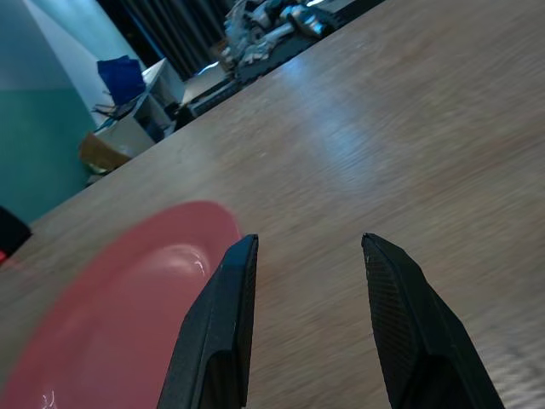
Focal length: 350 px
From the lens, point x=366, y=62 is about 373 mm away.
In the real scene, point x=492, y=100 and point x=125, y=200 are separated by 408 mm, point to point.
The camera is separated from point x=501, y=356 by 126 mm.
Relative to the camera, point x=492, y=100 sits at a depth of 229 mm.
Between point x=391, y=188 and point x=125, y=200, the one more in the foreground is point x=391, y=188.
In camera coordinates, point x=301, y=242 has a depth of 224 mm.
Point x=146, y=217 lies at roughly 375 mm from the camera.
